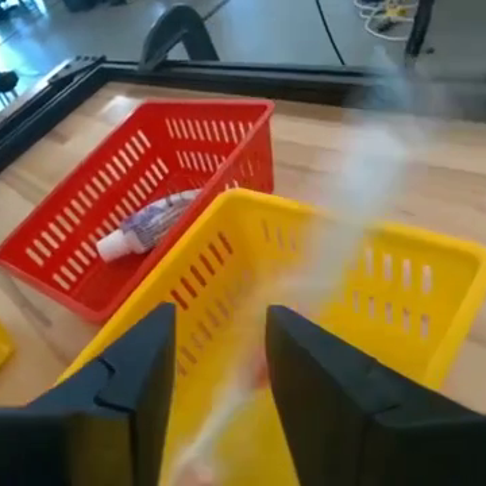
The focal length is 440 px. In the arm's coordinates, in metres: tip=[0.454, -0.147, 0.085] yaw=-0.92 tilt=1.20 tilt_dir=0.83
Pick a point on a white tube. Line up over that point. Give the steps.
White tube: pixel (146, 224)
Going straight down, the gripper lands at: (315, 455)
Gap right in the picture: about -0.071 m
Gap up in the picture: about 0.140 m
Picture right, in the arm's axes = (cos(yaw), sin(yaw)) = (cos(-0.92), sin(-0.92)) = (0.606, -0.796)
Picture up, in the arm's axes = (-sin(yaw), cos(yaw)) = (0.796, 0.606)
Move = gap right * picture right + gap up * picture up = -0.071 * (0.606, -0.796) + 0.140 * (0.796, 0.606) = (0.068, 0.141) m
New position = tip + move = (0.454, -0.147) + (0.068, 0.141) = (0.522, -0.006) m
Distance to move = sqrt(0.068^2 + 0.141^2) = 0.157 m
Lined up before moving (within 0.02 m)? 0.157 >= 0.02, so no
